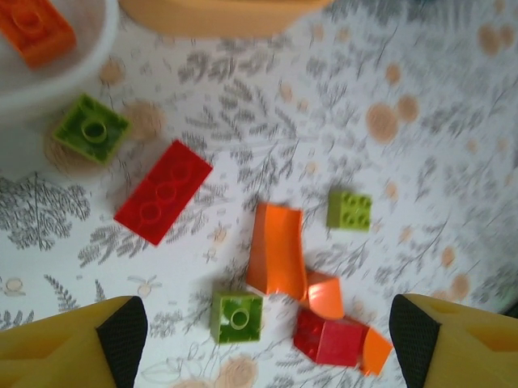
To center the orange tub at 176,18 on the tool axis, the gripper moves 0.05 m left and 0.09 m up.
Aiming the end effector at the orange lego at 33,26 requires, in the camera image, a move up.
In the plane perpendicular to the gripper's axis, the tool must move to align with the small green brick at 236,311 by 0.02 m left and 0.10 m down.
